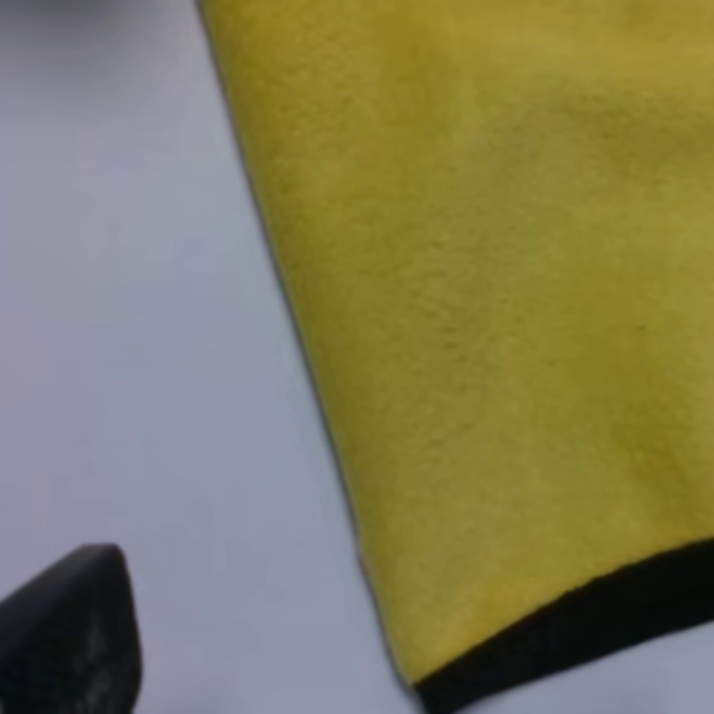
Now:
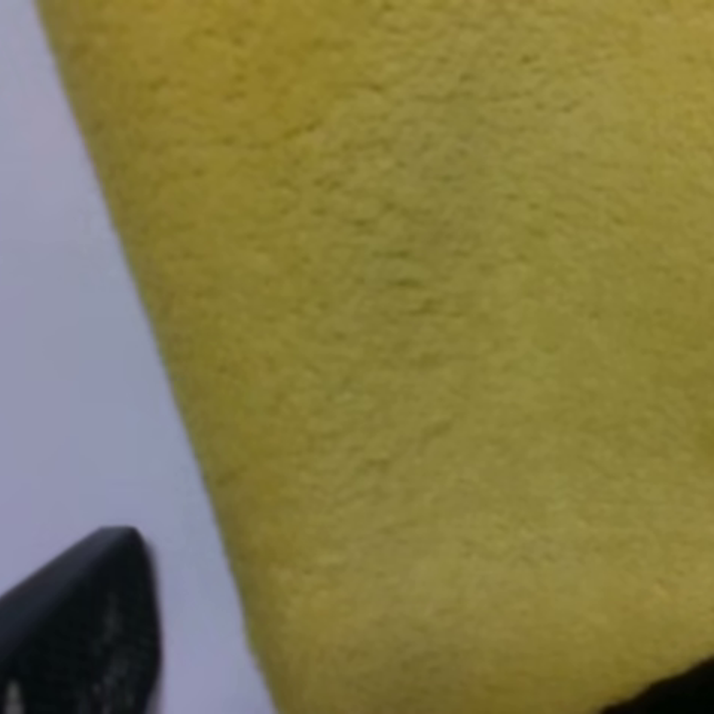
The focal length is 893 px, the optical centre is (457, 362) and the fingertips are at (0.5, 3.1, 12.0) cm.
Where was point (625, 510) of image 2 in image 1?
[573, 477]
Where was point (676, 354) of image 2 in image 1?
[594, 388]
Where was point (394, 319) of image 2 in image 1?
[445, 364]
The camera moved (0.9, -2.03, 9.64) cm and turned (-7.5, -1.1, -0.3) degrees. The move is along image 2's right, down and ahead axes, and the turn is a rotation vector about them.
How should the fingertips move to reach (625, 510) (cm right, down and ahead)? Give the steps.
Same point in image 1: (573, 477)
Lens distortion: small
Without the rotation = (573, 477) rotated by (7.5, 1.1, 0.3) degrees = (589, 360)
Parallax in y = 360 - 510 = -150 px
Pixels from centre = 360 - 362 = -2 px
Depth = (focal length × move down - pixels from centre × move ahead) / parallax = (893 × (-2.03) - (-2) × 9.64) / (-150) = (-1812.79 - (-19.28)) / (-150) = -1793.51 / (-150) = 12.0 cm
Right of the camera = (x - centre x) × depth / focal length = (625 - 457) × 12.0 / 893 = 2.3 cm
Down from the camera = (y - centre y) × depth / focal length = (510 - 362) × 12.0 / 893 = 2.0 cm
From the fingertips = (right, down, depth) - fingertips = (2.3, 2.0, 12.0) - (0.5, 3.1, 12.0) = (1.8, -1.1, 0.0) cm
Is that point where the fingertips would close? maybe
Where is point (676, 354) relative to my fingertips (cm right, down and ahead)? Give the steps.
Same point in image 1: (594, 388)
Lens distortion: small
Without the rotation = (594, 388) rotated by (7.5, 1.1, 0.3) degrees = (612, 271)
Parallax in y = 271 - 354 = -83 px
Pixels from centre = 271 - 362 = -91 px
Depth = (focal length × move down - pixels from centre × move ahead) / parallax = (893 × (-2.03) - (-91) × 9.64) / (-83) = (-1812.79 - (-877.24)) / (-83) = -935.55 / (-83) = 11.3 cm
Right of the camera = (x - centre x) × depth / focal length = (676 - 457) × 11.3 / 893 = 2.8 cm
Down from the camera = (y - centre y) × depth / focal length = (354 - 362) × 11.3 / 893 = -0.1 cm
From the fingertips = (right, down, depth) - fingertips = (2.8, -0.1, 11.3) - (0.5, 3.1, 12.0) = (2.3, -3.2, -0.7) cm
Is that point where the fingertips would close? no
